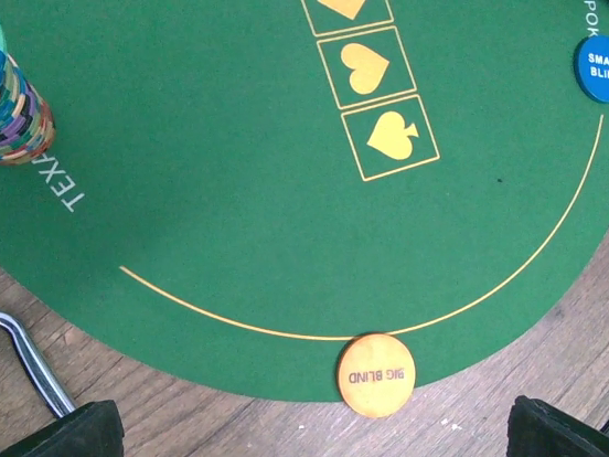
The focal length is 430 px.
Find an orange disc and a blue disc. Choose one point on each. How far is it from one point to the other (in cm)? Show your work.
Orange disc: pixel (374, 376), depth: about 25.3 cm
Blue disc: pixel (602, 68), depth: about 30.9 cm
Difference across the image: about 27.1 cm
Depth difference = 30.9 - 25.3 = 5.6 cm
Total distance = sqrt(difference across the image^2 + depth difference^2) = sqrt(27.1^2 + 5.6^2) = 27.7 cm
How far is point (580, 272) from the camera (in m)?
0.301
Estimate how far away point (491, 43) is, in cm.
29.0
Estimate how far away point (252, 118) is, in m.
0.245
